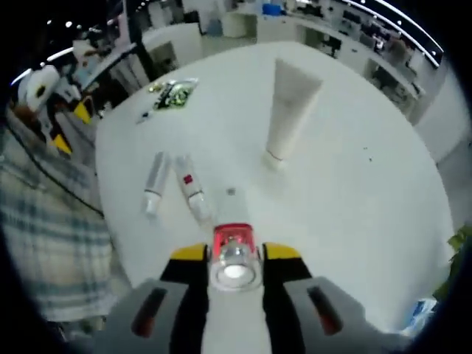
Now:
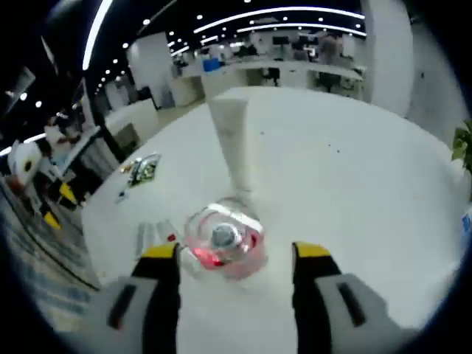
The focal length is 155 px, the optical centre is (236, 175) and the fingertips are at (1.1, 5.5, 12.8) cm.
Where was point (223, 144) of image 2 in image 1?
[275, 109]
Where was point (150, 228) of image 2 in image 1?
[168, 162]
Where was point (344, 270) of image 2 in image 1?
[314, 273]
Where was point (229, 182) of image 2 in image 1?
[264, 143]
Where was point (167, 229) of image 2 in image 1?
[186, 168]
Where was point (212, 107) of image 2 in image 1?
[278, 69]
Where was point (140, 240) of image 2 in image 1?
[154, 171]
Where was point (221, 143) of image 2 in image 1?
[274, 108]
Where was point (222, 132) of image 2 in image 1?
[280, 98]
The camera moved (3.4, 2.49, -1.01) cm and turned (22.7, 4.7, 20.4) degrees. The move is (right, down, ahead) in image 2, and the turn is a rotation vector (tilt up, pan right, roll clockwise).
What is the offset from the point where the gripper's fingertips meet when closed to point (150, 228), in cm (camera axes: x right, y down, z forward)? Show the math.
Match in image 1: (168, 162)
Lens distortion: too large to triangulate
Estimated depth: about 26.2 cm
Right of the camera: about -17.1 cm
Down from the camera: about 10.7 cm
From the fingertips = (right, down, depth) - fingertips = (-17.1, 10.7, 26.2) - (1.1, 5.5, 12.8) = (-18.2, 5.2, 13.4) cm
Is that point where the fingertips would close? no
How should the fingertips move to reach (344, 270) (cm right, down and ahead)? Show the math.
Match in image 1: (314, 273)
Lens distortion: too large to triangulate
Estimated depth: about 15.3 cm
Right of the camera: about 15.9 cm
Down from the camera: about 13.9 cm
From the fingertips = (right, down, depth) - fingertips = (15.9, 13.9, 15.3) - (1.1, 5.5, 12.8) = (14.8, 8.4, 2.5) cm
Is that point where the fingertips would close? no
